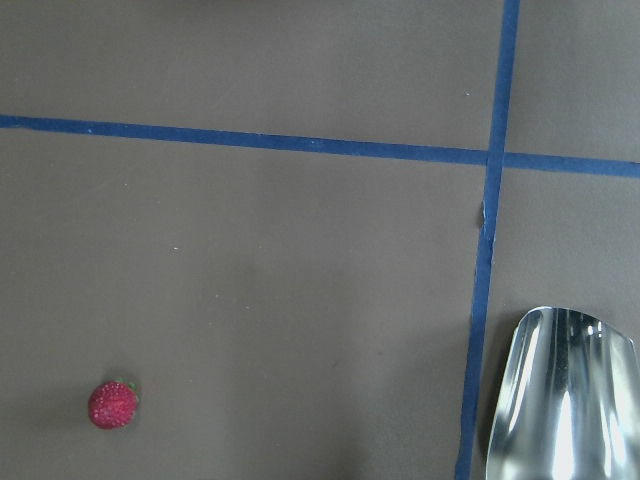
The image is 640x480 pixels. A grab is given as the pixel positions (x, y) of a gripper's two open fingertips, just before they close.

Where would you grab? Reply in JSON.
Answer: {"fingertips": [[99, 368], [139, 432]]}

